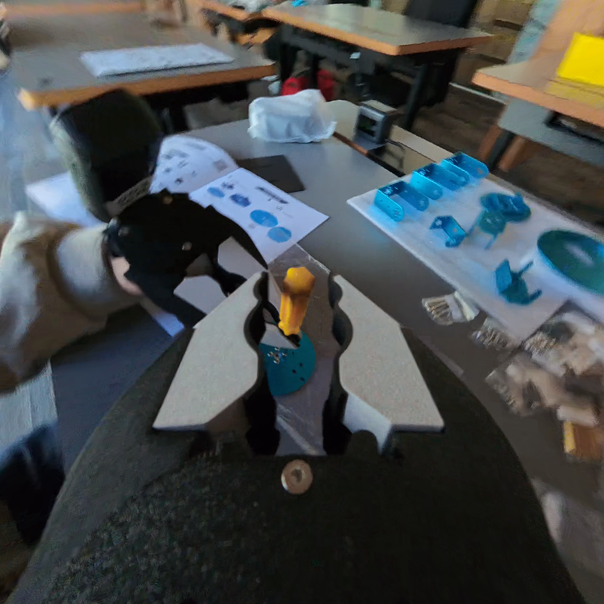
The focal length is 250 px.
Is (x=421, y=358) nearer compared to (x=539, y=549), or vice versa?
(x=539, y=549)

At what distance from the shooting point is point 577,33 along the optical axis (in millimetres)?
1505

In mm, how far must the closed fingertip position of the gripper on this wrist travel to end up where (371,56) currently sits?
1698

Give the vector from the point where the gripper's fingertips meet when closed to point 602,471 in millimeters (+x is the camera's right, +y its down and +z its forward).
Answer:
(258, 160, 65)

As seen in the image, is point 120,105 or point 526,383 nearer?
point 120,105

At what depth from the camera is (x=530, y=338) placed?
28.6cm

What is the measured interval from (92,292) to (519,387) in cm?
41.7

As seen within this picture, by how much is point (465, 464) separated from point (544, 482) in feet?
0.840

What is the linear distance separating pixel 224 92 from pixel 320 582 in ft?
4.158

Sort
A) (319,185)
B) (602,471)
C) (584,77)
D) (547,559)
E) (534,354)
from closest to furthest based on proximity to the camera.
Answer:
(547,559) < (602,471) < (534,354) < (319,185) < (584,77)

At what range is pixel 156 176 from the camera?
42.2 cm

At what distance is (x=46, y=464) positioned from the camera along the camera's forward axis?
32.6cm

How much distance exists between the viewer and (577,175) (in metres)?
2.053

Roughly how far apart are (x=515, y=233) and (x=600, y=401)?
9.93 inches

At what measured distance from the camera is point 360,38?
4.057ft

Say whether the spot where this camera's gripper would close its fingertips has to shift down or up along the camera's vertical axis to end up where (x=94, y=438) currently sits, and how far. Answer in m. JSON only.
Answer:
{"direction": "down", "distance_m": 0.047}

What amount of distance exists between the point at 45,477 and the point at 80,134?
424 mm

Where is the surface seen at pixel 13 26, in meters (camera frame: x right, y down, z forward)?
(-1.231, -1.177, 1.082)

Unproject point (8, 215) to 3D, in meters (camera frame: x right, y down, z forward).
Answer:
(-1.724, -0.506, 1.491)

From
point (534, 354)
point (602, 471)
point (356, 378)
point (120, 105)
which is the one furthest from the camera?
point (534, 354)

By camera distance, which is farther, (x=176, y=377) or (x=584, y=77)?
(x=584, y=77)

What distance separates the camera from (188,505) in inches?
1.80

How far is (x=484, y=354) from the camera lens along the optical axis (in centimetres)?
27.7

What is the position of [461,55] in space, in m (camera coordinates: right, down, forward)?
(1.992, -3.075, 3.161)

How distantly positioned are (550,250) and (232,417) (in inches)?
18.06

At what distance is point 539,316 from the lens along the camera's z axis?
30.4 centimetres

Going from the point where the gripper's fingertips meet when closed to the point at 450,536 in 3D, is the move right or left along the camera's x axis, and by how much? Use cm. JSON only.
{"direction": "right", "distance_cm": 2.6}
